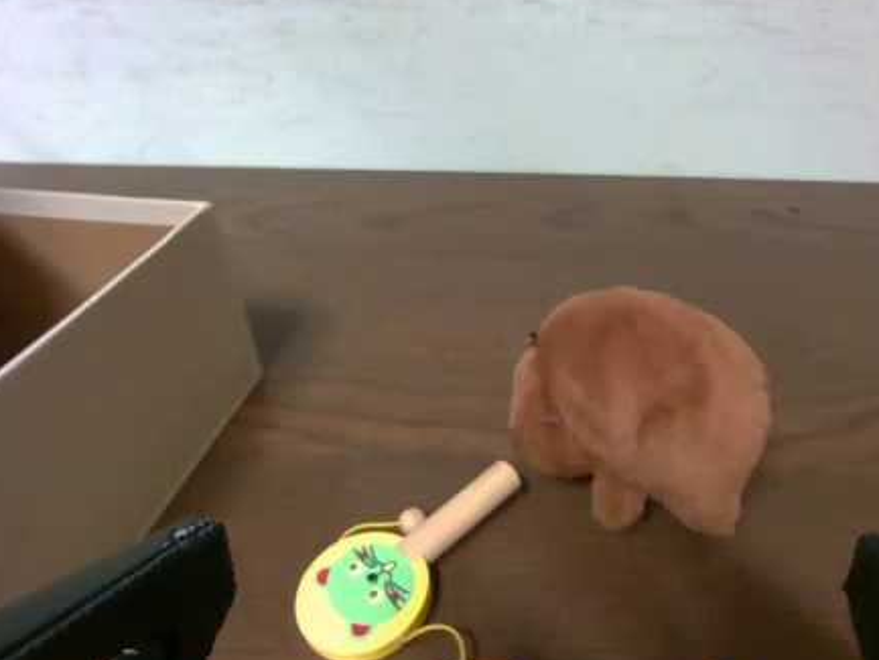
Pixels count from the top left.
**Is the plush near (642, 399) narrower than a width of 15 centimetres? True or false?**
true

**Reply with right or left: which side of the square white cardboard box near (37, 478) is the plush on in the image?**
right

